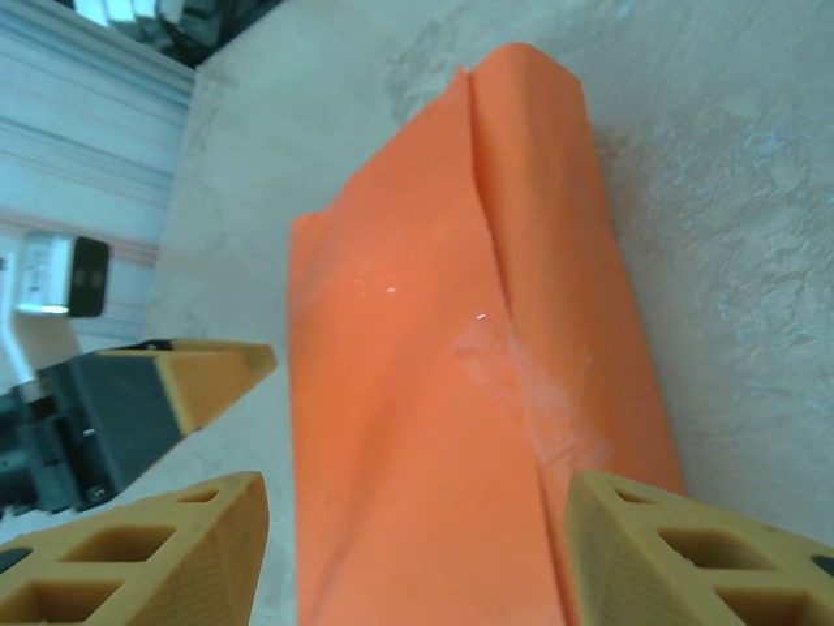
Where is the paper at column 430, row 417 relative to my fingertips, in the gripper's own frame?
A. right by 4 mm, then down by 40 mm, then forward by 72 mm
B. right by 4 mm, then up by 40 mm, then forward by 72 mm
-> A.
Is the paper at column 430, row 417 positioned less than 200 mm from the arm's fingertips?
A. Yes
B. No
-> A.
